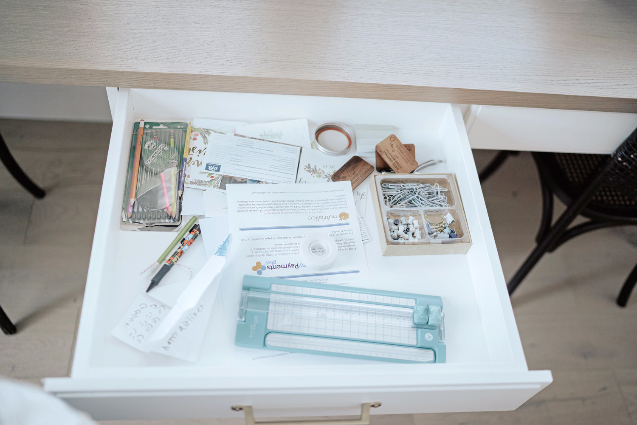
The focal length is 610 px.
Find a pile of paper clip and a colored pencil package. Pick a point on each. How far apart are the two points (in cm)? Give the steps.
Pile of paper clip: pixel (414, 195), depth ≈ 105.6 cm
Colored pencil package: pixel (153, 177), depth ≈ 103.6 cm
Gap across the image ≈ 44.4 cm
Depth gap = 105.6 - 103.6 = 2.0 cm
Total distance = sqrt(gap across the image^2 + depth gap^2) = sqrt(44.4^2 + 2.0^2) = 44.4 cm
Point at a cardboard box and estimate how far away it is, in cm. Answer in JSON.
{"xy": [421, 215], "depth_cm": 104.2}
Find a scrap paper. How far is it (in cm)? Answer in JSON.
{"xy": [289, 225], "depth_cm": 102.0}
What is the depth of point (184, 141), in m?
1.084
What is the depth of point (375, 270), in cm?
100.0
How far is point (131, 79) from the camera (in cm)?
104.5
